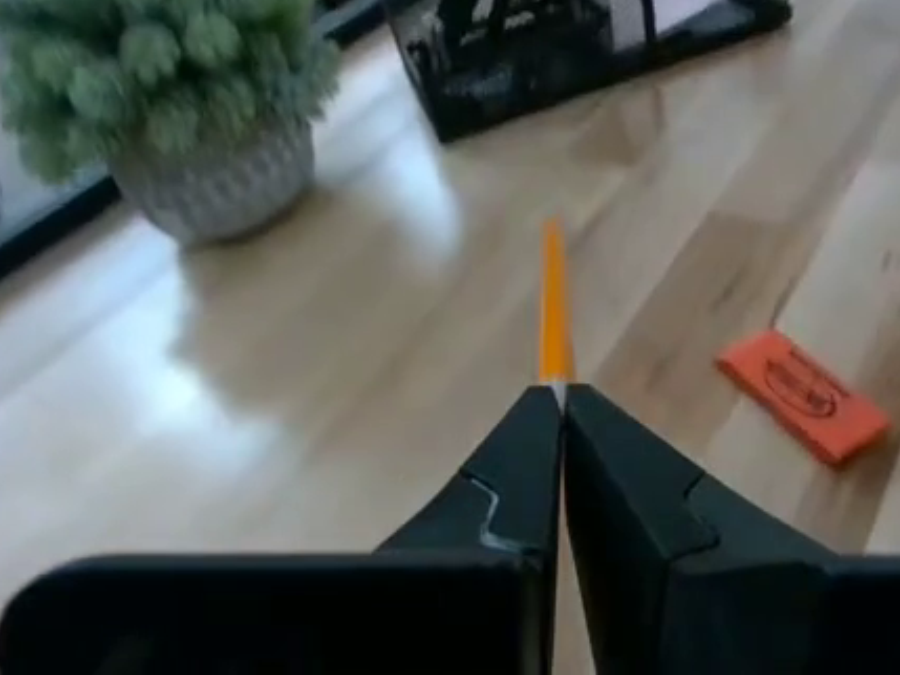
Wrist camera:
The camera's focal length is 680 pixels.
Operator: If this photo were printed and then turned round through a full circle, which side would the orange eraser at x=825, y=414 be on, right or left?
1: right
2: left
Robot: 1
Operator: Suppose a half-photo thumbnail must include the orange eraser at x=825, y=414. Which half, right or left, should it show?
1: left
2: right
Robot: 2
